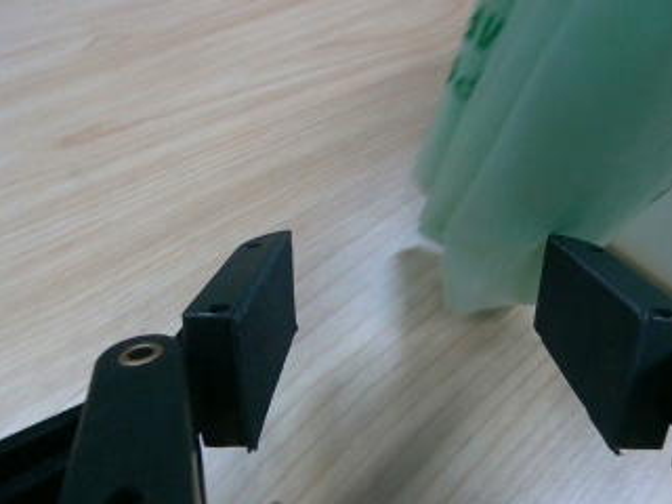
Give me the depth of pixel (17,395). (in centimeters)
12.4
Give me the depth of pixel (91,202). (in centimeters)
16.1
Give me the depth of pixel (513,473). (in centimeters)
11.2
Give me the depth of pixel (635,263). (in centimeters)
14.2
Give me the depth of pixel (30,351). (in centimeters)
13.0
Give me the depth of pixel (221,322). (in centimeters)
6.9
